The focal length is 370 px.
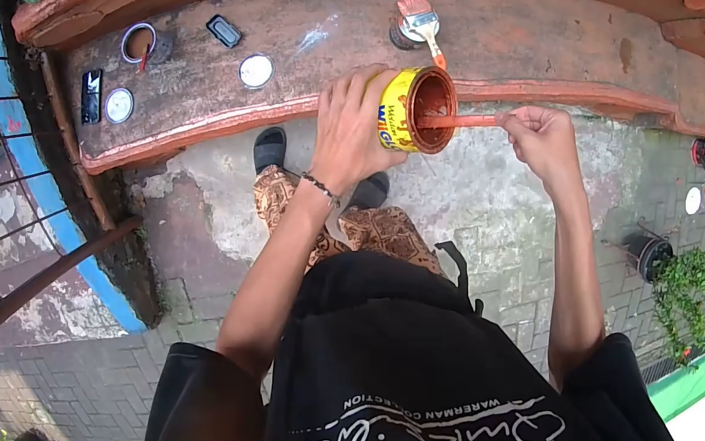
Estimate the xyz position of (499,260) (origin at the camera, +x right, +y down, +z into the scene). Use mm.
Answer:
(652, 171, 1535)

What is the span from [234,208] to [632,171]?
192.7 centimetres

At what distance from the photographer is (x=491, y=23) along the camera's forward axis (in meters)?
0.923

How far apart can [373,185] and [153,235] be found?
91.0 cm

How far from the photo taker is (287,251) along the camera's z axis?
0.404 m

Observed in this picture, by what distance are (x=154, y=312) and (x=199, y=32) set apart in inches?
43.15

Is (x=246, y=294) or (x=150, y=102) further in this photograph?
(x=150, y=102)

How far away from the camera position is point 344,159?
0.424 metres

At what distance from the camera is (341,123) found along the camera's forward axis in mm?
419

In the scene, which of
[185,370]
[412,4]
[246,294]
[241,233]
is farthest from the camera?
[241,233]

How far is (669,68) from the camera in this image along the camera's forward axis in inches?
38.37

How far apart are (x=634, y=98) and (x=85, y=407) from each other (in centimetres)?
305.9

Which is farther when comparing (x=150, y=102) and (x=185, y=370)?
(x=150, y=102)

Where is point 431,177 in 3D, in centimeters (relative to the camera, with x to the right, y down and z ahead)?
(31.3, -17.4, 144.1)

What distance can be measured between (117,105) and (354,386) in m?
1.053

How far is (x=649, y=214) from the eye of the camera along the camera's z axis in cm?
157.2

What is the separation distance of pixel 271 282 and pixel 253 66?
0.726m

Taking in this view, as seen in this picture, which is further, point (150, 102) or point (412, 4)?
point (150, 102)

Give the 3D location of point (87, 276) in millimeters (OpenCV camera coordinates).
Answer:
(-971, 160, 1064)

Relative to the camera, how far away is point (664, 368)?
2150 mm

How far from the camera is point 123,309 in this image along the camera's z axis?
3.886 ft

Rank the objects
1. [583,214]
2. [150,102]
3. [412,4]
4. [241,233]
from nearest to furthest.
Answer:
[583,214] → [412,4] → [150,102] → [241,233]

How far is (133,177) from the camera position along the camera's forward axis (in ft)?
4.078
